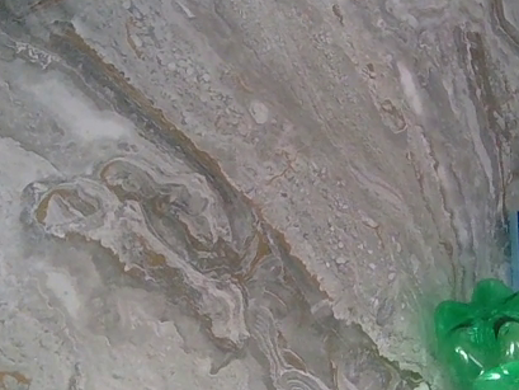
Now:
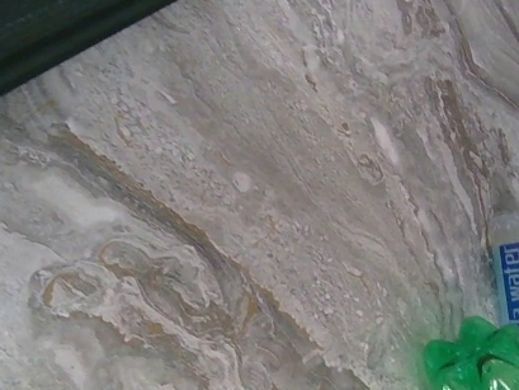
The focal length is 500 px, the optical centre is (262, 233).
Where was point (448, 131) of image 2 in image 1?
[474, 87]
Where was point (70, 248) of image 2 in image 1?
[69, 162]
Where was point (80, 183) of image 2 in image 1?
[84, 92]
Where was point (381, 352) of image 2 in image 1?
[391, 309]
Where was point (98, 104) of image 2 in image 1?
[108, 7]
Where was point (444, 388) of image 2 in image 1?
[457, 349]
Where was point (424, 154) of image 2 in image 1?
[448, 107]
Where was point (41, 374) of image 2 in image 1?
[30, 297]
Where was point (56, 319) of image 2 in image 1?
[50, 238]
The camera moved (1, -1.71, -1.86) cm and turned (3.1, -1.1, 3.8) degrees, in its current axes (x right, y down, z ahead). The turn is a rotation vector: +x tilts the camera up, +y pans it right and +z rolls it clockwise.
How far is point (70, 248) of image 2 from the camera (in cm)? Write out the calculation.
Same point in image 1: (69, 162)
Lens distortion: small
Without the rotation = (69, 162) rotated by (-3.1, 1.1, -3.8) degrees = (78, 202)
Shift in y = 202 - 248 = -46 px
Pixels from centre = 202 - 233 = -31 px
Depth = (focal length × move down - pixels from centre × move ahead) / shift = (500 × (-1.71) - (-31) × (-1.86)) / (-46) = (-855 - 57.66) / (-46) = -912.66 / (-46) = 19.8 cm
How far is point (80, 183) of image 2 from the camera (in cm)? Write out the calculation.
Same point in image 1: (84, 92)
Lens distortion: small
Without the rotation = (84, 92) rotated by (-3.1, 1.1, -3.8) degrees = (89, 133)
Shift in y = 133 - 183 = -50 px
Pixels from centre = 133 - 233 = -100 px
Depth = (focal length × move down - pixels from centre × move ahead) / shift = (500 × (-1.71) - (-100) × (-1.86)) / (-50) = (-855 - 186) / (-50) = -1041 / (-50) = 20.8 cm
